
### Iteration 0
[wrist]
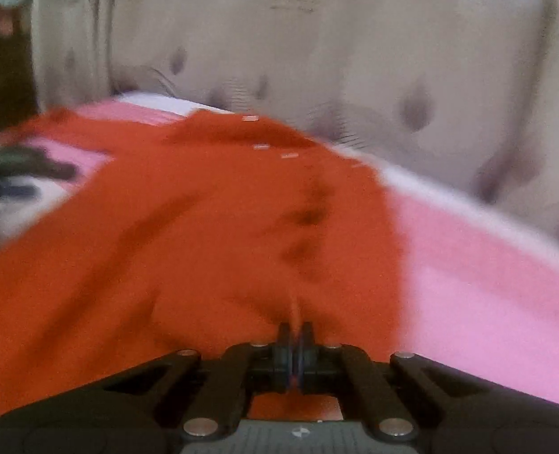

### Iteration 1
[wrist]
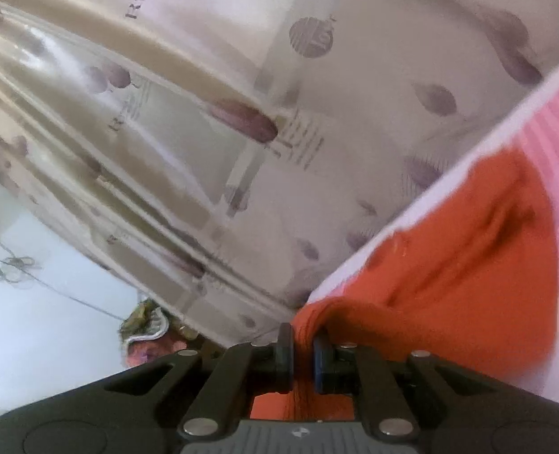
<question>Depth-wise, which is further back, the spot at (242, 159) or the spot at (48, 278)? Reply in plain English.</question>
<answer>Of the spot at (242, 159) and the spot at (48, 278), the more distant from the viewpoint is the spot at (48, 278).</answer>
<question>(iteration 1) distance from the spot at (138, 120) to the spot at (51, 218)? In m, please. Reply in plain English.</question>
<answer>The direct distance between the spot at (138, 120) and the spot at (51, 218) works out to 1.057 m.</answer>
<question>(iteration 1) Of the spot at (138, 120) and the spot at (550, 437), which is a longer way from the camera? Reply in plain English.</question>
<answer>Of the pair the spot at (138, 120) and the spot at (550, 437), the one farther out is the spot at (138, 120).</answer>
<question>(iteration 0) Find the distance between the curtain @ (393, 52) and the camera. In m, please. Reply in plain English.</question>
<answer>From the look of it, the curtain @ (393, 52) is 0.432 m from the camera.</answer>
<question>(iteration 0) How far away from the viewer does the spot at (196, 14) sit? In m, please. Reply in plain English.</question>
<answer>From where the picture was taken, the spot at (196, 14) is about 0.574 m away.</answer>
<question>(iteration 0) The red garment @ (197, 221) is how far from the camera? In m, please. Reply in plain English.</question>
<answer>The red garment @ (197, 221) sits 0.308 m from the camera.</answer>
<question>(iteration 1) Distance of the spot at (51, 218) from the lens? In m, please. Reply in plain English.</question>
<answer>The camera is separated from the spot at (51, 218) by 1.448 m.</answer>
